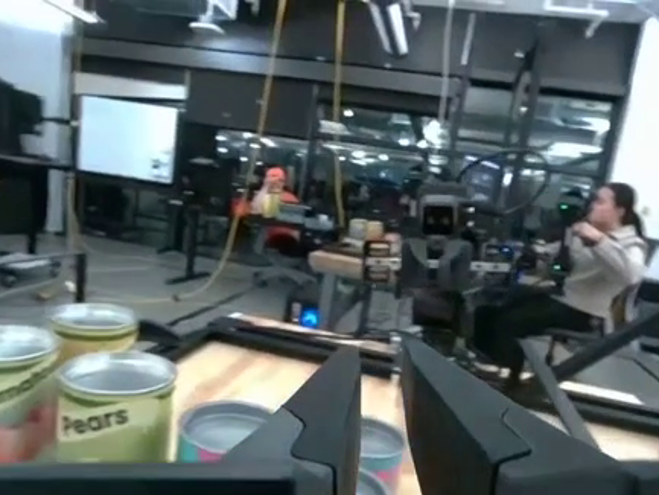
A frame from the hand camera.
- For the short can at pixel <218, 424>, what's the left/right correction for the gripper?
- Left: 8.2 cm
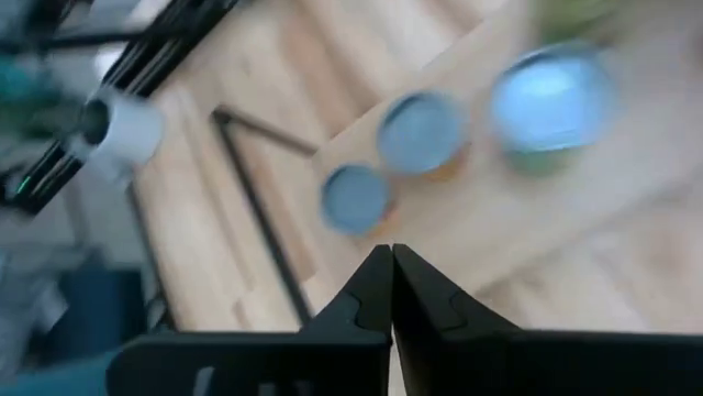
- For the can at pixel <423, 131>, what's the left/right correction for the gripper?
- Right: 4.1 cm
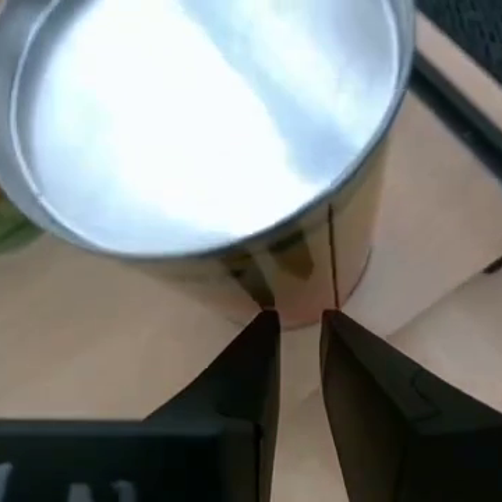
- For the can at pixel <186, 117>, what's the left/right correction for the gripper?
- Left: 2.1 cm
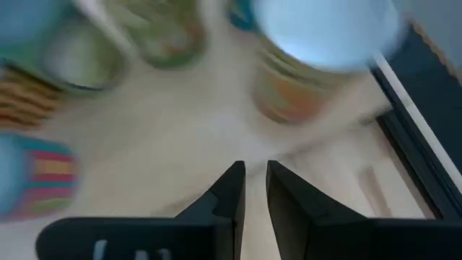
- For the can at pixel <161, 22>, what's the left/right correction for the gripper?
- Left: 5.9 cm
